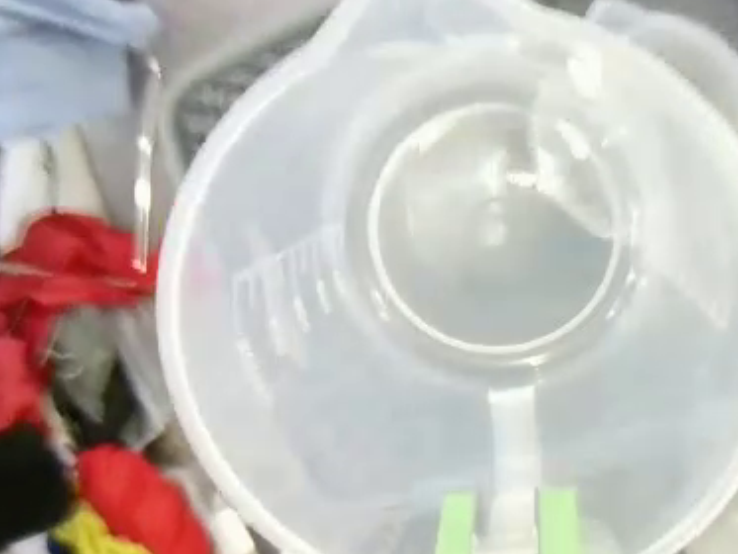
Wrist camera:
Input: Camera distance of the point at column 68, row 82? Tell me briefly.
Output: Looking through the camera, the point at column 68, row 82 is about 123.7 cm away.
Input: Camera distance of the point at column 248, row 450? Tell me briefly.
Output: Looking through the camera, the point at column 248, row 450 is about 11.7 cm away.
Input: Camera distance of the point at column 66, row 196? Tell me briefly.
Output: Looking through the camera, the point at column 66, row 196 is about 162.2 cm away.
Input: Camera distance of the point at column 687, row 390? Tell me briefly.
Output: Looking through the camera, the point at column 687, row 390 is about 12.6 cm away.
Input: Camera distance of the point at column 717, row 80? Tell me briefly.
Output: Looking through the camera, the point at column 717, row 80 is about 26.7 cm away.
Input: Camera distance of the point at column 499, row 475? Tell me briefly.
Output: Looking through the camera, the point at column 499, row 475 is about 14.8 cm away.
